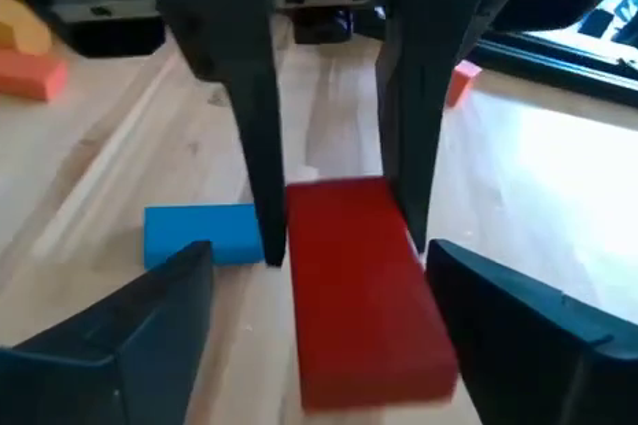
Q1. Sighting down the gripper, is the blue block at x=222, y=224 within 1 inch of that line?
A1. no

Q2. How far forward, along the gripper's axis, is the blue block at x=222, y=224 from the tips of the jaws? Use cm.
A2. That'd be 11.0 centimeters.

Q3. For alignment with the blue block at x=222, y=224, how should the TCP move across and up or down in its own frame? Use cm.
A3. Go 4.3 centimeters left and 4.4 centimeters down.

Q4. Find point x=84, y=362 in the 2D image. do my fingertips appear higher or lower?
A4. The fingertips are higher in the 2D image.

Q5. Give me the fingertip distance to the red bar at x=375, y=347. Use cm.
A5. Around 2.9 centimeters to the red bar at x=375, y=347.

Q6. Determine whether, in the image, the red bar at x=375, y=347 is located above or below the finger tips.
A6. In the image, the red bar at x=375, y=347 is below the finger tips.

